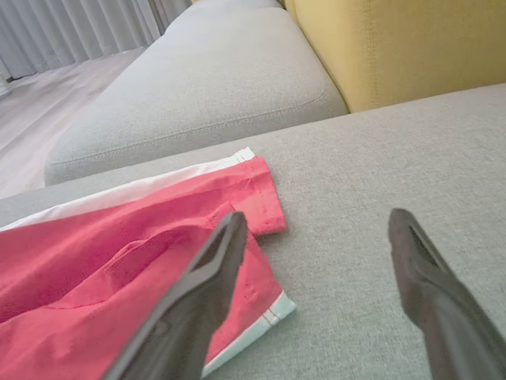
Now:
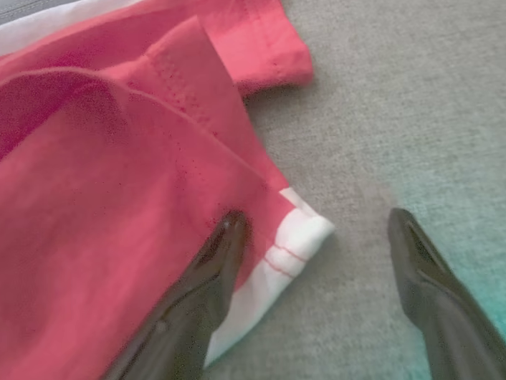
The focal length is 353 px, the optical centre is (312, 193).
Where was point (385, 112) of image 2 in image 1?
[320, 247]
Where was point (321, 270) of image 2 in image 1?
[282, 324]
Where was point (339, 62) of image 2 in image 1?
[301, 219]
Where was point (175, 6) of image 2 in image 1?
[215, 189]
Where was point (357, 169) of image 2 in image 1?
[304, 276]
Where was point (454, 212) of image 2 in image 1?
[346, 296]
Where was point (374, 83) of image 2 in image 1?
[317, 232]
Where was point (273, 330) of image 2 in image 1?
[257, 351]
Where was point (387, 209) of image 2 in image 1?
[315, 295]
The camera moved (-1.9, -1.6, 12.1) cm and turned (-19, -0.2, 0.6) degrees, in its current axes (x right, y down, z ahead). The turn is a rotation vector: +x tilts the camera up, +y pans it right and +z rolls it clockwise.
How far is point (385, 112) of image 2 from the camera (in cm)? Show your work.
Match in image 1: (320, 247)
Lens distortion: small
Without the rotation = (320, 247) rotated by (19, 0.2, -0.6) degrees = (321, 129)
Shift in x = 321 - 385 = -64 px
Pixels from centre = 321 - 312 = 9 px
Depth = (focal length × move right - pixels from centre × move ahead) / shift = (353 × (-1.9) - 9 × 12.1) / (-64) = (-670.7 - 108.9) / (-64) = -779.6 / (-64) = 12.2 cm
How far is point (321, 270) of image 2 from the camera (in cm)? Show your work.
Match in image 1: (282, 324)
Lens distortion: small
Without the rotation = (282, 324) rotated by (19, 0.2, -0.6) degrees = (286, 202)
Shift in y = 202 - 270 = -68 px
Pixels from centre = 202 - 193 = 9 px
Depth = (focal length × move down - pixels from centre × move ahead) / shift = (353 × (-1.6) - 9 × 12.1) / (-68) = (-564.8 - 108.9) / (-68) = -673.7 / (-68) = 9.9 cm
